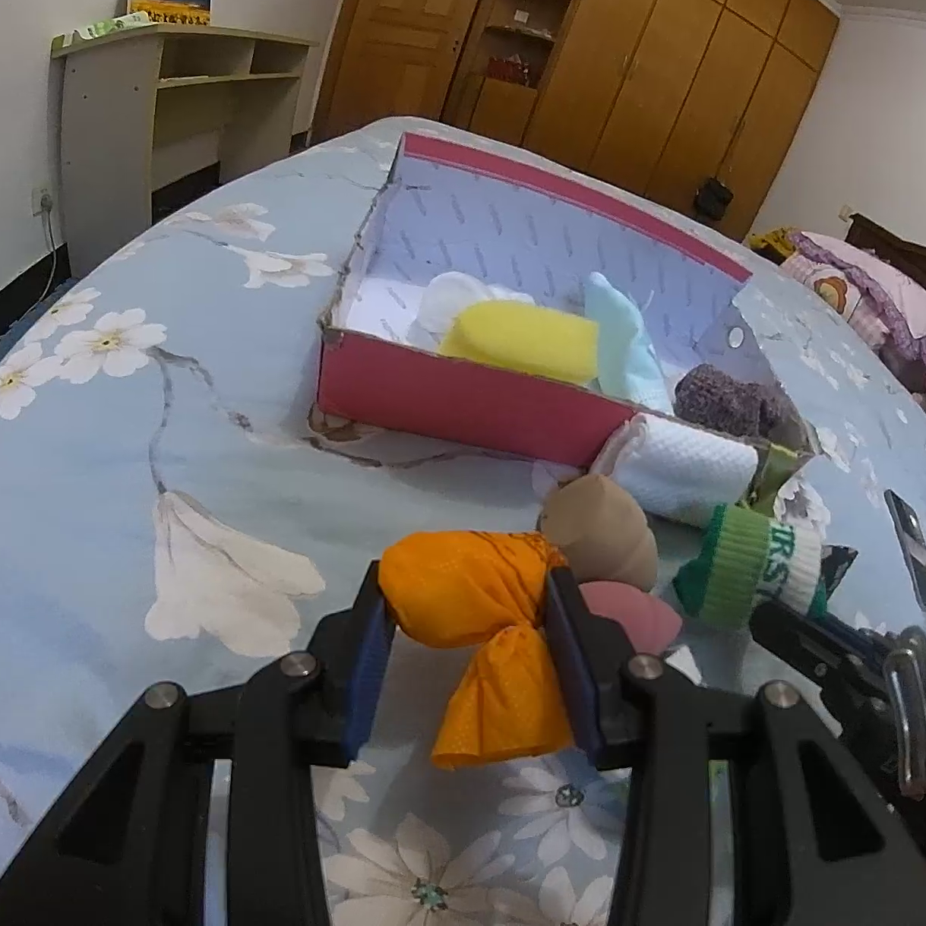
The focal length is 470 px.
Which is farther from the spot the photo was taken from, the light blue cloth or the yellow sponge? The light blue cloth is further away.
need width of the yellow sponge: Roughly 1.0 in.
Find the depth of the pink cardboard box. Maybe 7.5 in.
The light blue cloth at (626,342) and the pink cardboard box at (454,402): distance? My estimate is 3.9 in.
